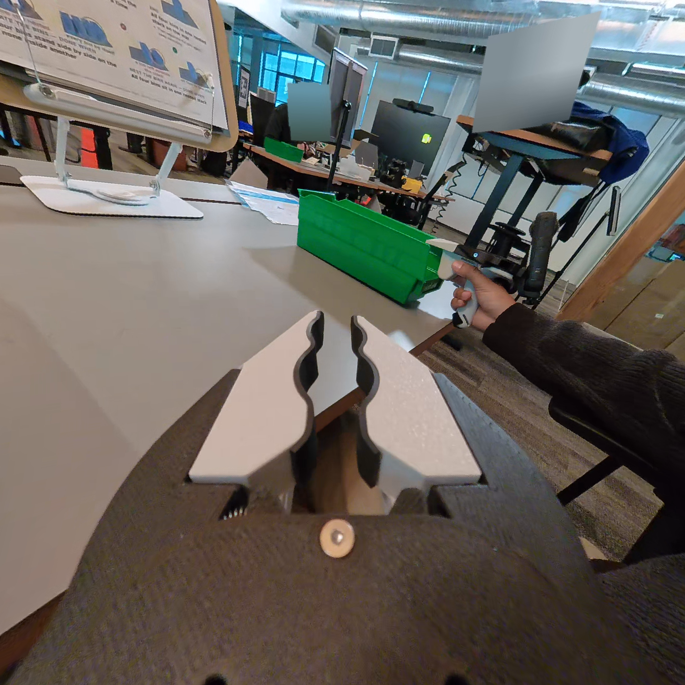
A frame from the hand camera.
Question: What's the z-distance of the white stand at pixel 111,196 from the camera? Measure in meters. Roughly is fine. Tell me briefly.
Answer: 0.48 m from the camera.

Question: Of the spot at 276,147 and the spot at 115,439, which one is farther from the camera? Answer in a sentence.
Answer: I think the spot at 276,147.

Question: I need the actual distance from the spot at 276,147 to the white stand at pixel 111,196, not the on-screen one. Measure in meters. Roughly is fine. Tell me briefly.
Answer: About 2.46 m, straight-line.

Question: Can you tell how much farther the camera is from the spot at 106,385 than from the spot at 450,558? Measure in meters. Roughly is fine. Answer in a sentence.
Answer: The spot at 106,385 sits 0.16 m further back.

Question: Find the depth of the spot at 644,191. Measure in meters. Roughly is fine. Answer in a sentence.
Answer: I'd estimate 4.82 m.

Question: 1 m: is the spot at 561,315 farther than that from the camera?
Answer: Yes.

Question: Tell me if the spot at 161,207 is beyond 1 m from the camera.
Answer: No.

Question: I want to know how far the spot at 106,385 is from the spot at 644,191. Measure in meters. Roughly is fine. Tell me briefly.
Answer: 7.44 m

